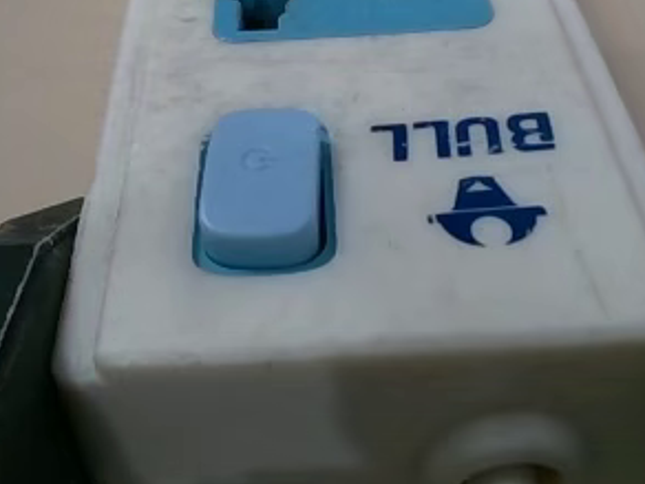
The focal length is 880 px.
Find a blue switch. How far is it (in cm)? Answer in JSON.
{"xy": [259, 186], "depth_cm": 7.8}
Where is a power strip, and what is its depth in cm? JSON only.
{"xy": [383, 270], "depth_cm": 7.4}
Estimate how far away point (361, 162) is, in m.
0.084
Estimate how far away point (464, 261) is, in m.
0.074
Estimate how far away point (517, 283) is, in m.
0.072
